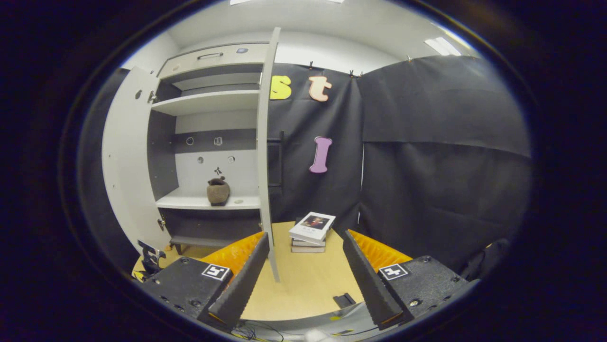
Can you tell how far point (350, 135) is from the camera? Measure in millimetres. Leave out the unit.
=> 1132
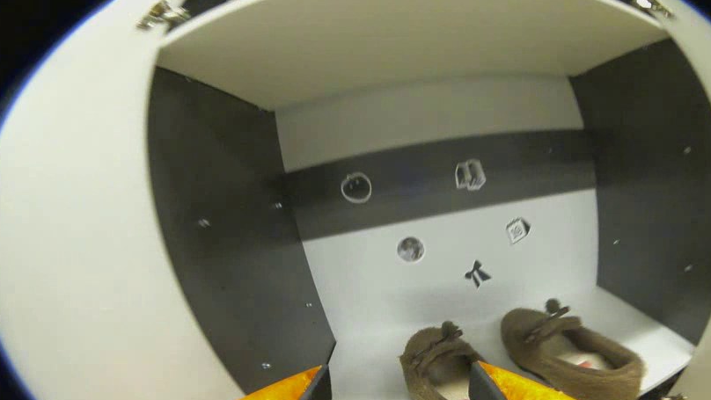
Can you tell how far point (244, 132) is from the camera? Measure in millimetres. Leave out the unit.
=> 335
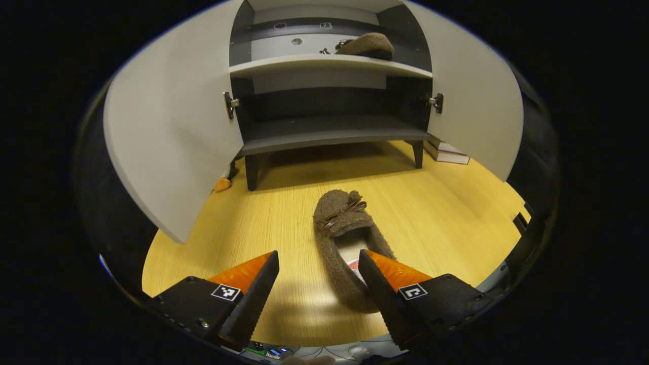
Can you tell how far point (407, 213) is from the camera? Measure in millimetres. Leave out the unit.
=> 281
